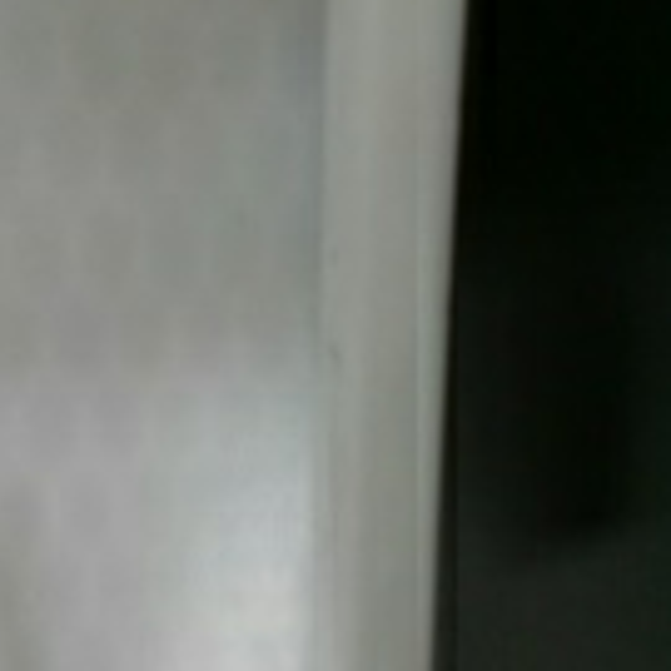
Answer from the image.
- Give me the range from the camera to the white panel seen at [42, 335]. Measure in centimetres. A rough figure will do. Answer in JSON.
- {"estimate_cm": 8}
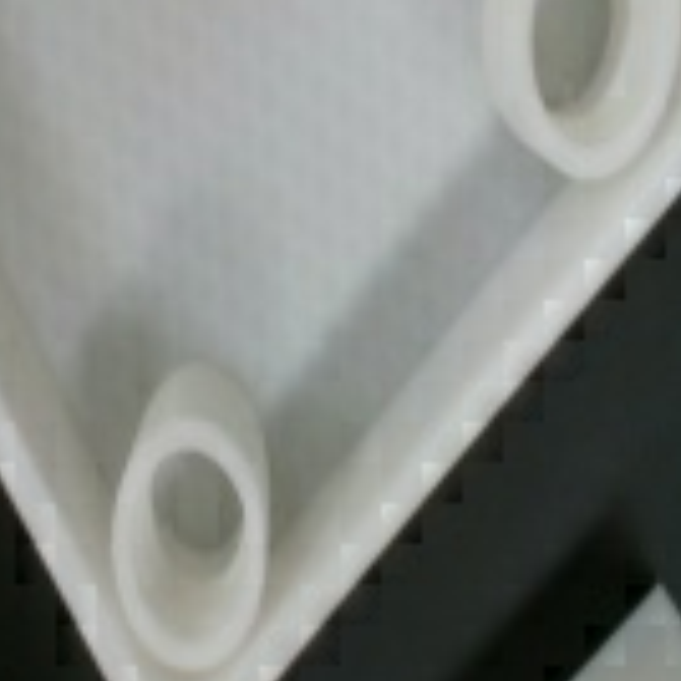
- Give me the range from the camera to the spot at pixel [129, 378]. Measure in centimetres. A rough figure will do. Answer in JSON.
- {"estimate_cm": 19}
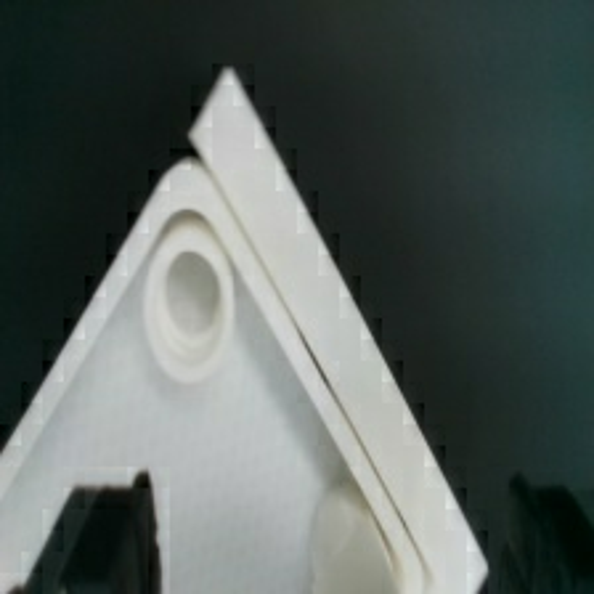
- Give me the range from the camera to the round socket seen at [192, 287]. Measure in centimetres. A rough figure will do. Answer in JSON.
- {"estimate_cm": 18}
